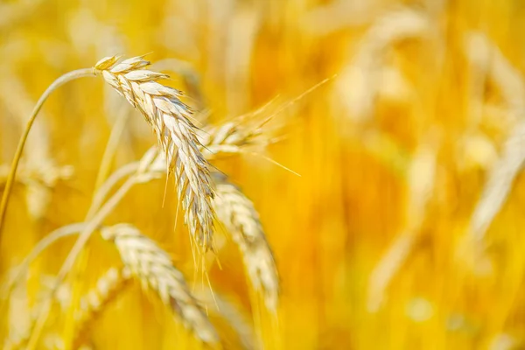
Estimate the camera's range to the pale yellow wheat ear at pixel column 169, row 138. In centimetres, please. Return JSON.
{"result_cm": 29.9}
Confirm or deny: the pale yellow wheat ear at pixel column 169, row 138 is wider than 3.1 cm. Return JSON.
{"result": false}
